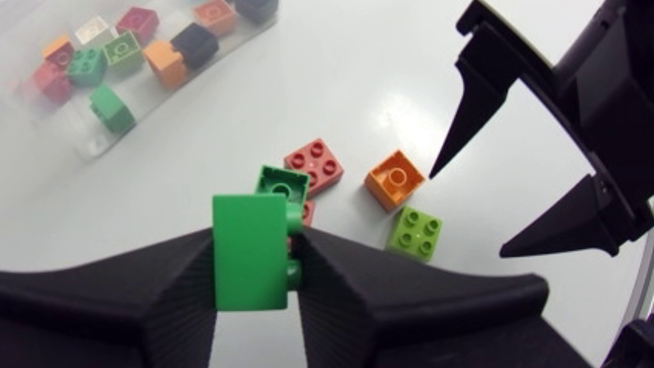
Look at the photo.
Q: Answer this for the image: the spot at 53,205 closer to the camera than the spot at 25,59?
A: No
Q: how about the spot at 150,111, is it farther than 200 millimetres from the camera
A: Yes
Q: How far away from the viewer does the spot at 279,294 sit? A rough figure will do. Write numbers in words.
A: Eighty-seven millimetres
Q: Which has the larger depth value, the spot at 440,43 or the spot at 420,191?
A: The spot at 440,43
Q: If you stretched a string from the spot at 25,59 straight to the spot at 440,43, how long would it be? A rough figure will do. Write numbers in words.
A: Three hundred fifty-four millimetres
